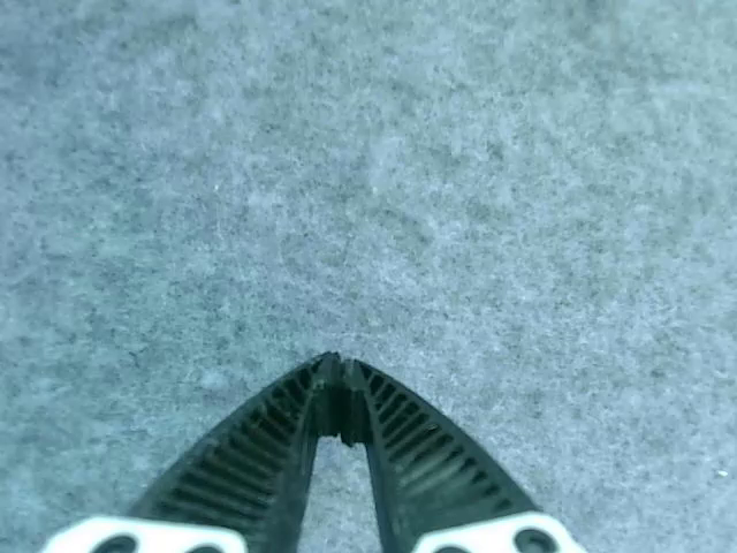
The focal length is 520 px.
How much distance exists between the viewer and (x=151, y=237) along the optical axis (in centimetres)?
14.7

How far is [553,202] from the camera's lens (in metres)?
0.16

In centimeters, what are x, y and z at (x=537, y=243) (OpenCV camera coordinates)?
(4.6, -1.0, 15.6)

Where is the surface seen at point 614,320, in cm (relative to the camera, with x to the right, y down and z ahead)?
(6.8, 1.3, 15.4)

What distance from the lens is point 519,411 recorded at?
0.15 m

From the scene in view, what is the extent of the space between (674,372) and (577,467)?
0.04 metres

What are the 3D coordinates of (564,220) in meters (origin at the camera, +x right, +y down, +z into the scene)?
(0.055, -0.017, 0.158)

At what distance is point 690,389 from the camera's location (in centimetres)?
15.2

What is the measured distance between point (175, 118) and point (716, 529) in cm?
19.4

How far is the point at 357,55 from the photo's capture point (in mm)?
161

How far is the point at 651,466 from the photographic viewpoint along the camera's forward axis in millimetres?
147

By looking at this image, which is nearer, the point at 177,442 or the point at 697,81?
the point at 177,442

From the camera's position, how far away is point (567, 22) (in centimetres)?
17.0

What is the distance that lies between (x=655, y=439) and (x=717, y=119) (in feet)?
0.34

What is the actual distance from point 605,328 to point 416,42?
0.10m

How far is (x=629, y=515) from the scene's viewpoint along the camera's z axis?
144 millimetres

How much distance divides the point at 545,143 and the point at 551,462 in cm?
9.4

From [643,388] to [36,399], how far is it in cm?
16.7

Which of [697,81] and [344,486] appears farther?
[697,81]

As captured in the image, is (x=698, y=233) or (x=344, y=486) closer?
(x=344, y=486)

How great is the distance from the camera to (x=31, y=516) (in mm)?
131
